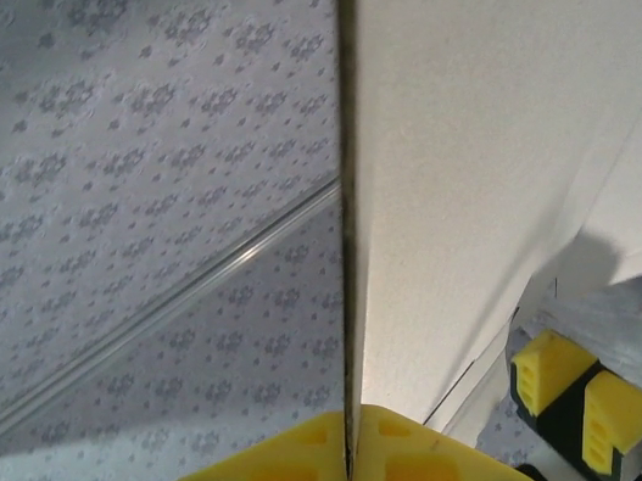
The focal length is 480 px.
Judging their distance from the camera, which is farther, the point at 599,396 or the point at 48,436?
the point at 48,436

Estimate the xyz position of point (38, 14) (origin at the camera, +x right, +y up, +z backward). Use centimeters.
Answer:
(-21.3, 17.1, -37.3)

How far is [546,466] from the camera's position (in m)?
0.309

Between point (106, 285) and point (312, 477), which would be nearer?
point (312, 477)

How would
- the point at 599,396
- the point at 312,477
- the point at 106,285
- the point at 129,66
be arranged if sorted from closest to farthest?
the point at 312,477 → the point at 599,396 → the point at 129,66 → the point at 106,285

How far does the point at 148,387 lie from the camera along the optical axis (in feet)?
2.775

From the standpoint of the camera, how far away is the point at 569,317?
2.156ft

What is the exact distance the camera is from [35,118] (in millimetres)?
438

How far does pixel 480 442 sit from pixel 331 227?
46.9 centimetres

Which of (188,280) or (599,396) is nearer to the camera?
(599,396)

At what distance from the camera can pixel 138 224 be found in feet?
2.163

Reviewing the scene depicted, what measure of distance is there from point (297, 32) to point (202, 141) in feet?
0.581

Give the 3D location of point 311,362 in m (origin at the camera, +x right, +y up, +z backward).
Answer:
(-0.017, -0.217, -0.845)

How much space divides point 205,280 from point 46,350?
272 millimetres

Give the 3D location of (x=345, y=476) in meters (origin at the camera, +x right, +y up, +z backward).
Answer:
(0.003, -0.033, -0.066)

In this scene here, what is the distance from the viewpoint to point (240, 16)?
0.495 meters

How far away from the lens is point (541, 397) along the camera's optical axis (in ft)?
0.967

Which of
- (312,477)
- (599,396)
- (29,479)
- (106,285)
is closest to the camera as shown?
(312,477)

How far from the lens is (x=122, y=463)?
0.806m

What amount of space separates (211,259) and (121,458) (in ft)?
1.211

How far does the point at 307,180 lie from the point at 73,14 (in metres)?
0.539

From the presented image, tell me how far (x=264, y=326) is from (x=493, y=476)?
2.716 feet

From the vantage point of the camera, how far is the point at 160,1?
0.426 m
